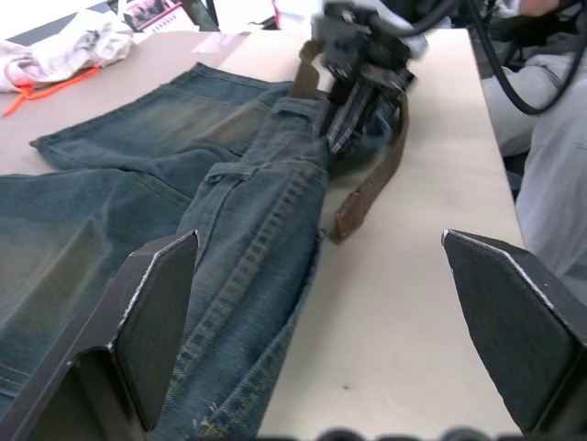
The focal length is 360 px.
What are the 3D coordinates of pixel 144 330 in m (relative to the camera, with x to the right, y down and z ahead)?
(-0.028, 0.020, 0.066)

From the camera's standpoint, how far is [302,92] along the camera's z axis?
0.43 meters

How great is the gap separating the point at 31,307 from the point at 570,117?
858mm

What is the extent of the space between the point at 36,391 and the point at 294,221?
206mm

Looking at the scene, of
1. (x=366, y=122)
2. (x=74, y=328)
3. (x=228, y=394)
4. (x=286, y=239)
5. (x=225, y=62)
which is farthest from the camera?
(x=225, y=62)

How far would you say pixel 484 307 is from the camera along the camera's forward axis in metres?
0.08

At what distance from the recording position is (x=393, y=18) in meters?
0.27

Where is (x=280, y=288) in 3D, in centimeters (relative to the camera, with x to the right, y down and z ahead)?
(-0.9, 4.3, 22.8)

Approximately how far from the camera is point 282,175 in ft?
0.88

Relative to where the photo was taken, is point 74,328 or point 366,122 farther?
point 366,122

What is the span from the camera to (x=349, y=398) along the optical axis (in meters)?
0.19

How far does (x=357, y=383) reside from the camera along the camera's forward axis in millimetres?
197

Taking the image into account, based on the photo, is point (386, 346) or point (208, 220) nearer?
point (386, 346)

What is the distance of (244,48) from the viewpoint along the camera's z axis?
638 mm

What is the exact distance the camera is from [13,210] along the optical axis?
13.53 inches

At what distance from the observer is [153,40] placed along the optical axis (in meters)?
0.72

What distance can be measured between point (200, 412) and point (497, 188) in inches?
10.93

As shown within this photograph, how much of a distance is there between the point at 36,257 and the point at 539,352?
1.130 feet

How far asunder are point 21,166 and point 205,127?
8.57 inches

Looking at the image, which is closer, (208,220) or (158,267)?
(158,267)

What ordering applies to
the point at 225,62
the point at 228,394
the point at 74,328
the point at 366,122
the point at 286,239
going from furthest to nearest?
the point at 225,62 > the point at 366,122 > the point at 286,239 > the point at 228,394 > the point at 74,328

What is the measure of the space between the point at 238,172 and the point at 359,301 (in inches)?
5.40

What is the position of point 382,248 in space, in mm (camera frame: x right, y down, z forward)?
(65, 21, 266)
